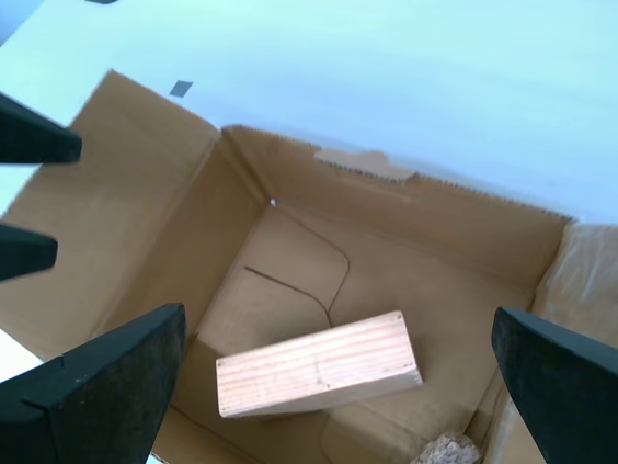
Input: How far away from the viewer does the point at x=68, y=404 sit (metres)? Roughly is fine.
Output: Relative to the camera, the point at x=68, y=404 sits at a depth of 0.06 m.
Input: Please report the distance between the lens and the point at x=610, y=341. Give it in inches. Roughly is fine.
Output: In camera coordinates, the point at x=610, y=341 has a depth of 6 in.
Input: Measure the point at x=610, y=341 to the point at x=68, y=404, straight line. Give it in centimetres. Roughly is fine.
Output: The point at x=610, y=341 and the point at x=68, y=404 are 18 cm apart.
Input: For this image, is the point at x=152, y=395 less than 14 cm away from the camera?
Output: Yes.
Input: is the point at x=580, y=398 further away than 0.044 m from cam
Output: Yes.
